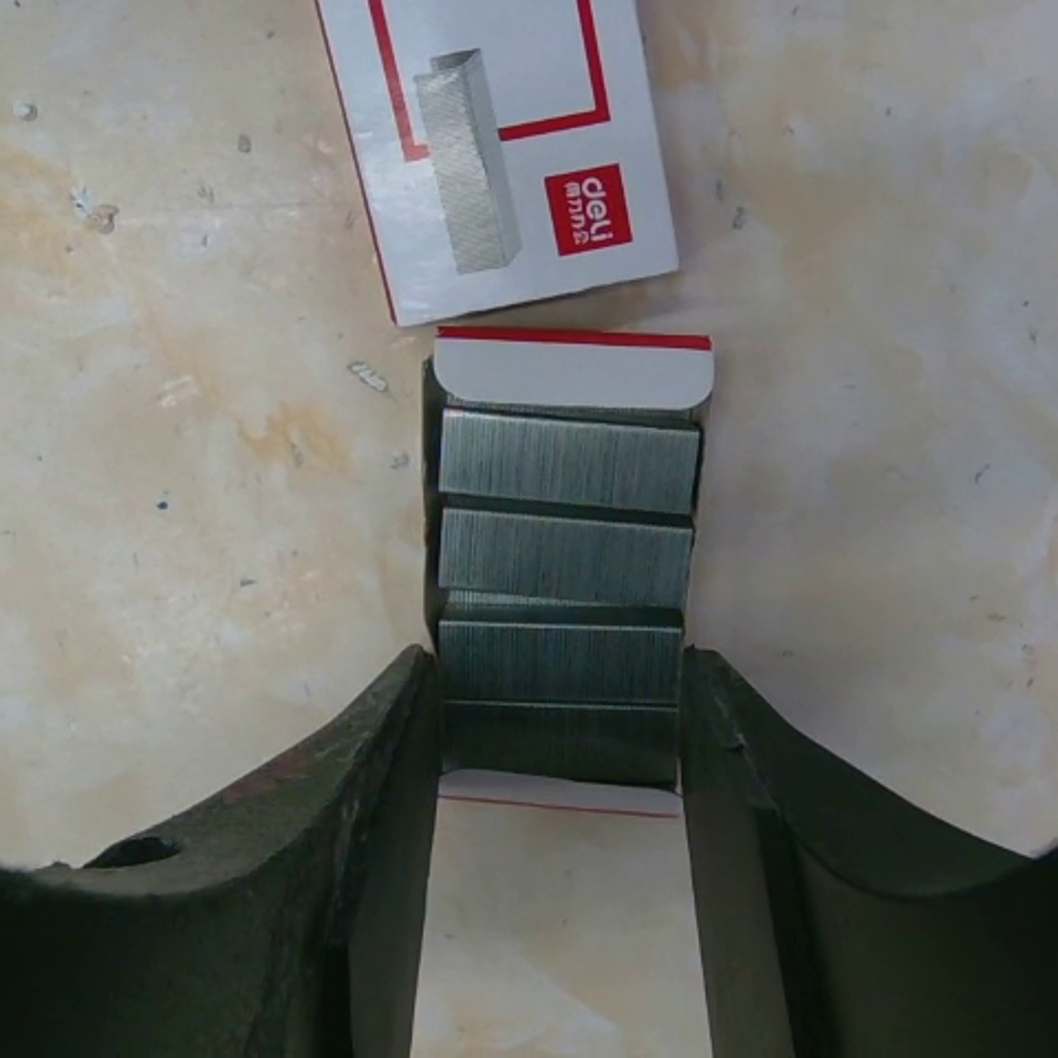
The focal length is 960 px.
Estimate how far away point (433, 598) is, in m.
0.136
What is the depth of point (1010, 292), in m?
0.142
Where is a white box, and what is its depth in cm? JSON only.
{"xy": [494, 89], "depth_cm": 11.9}
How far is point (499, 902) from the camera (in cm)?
16.5
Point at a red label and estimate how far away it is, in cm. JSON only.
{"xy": [585, 192], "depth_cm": 12.4}
